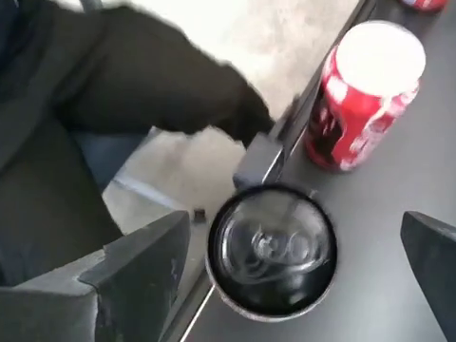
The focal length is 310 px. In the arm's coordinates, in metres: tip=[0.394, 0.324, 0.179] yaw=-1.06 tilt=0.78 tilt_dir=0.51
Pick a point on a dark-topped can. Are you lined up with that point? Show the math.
Dark-topped can: at (272, 249)
Spot straight below the gripper: (292, 235)
Offset right in the picture ~ -0.008 m
Offset up in the picture ~ -0.006 m
Picture right, in the arm's axes = (cos(yaw), sin(yaw)) = (cos(-1.06), sin(-1.06)) = (0.489, -0.872)
Picture up, in the arm's axes = (-sin(yaw), cos(yaw)) = (0.872, 0.489)
Move = offset right * picture right + offset up * picture up = -0.008 * (0.489, -0.872) + (-0.006) * (0.872, 0.489) = (-0.009, 0.004) m
Target = tip + move = (0.394, 0.324) + (-0.009, 0.004) = (0.385, 0.328) m
Distance to move = sqrt((-0.009)**2 + 0.004**2) = 0.010 m
Lined up (within 0.02 m)? 0.010 < 0.02, so yes
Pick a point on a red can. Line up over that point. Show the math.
Red can: at (362, 95)
Spot straight below the gripper: (292, 235)
Offset right in the picture ~ 0.049 m
Offset up in the picture ~ 0.094 m
Picture right, in the arm's axes = (cos(yaw), sin(yaw)) = (cos(-1.06), sin(-1.06)) = (0.489, -0.872)
Picture up, in the arm's axes = (-sin(yaw), cos(yaw)) = (0.872, 0.489)
Move = offset right * picture right + offset up * picture up = 0.049 * (0.489, -0.872) + 0.094 * (0.872, 0.489) = (0.106, 0.003) m
Target = tip + move = (0.394, 0.324) + (0.106, 0.003) = (0.500, 0.327) m
Distance to move = sqrt(0.106**2 + 0.003**2) = 0.106 m
Lined up before the move (within 0.02 m)? 0.106 >= 0.02, so no
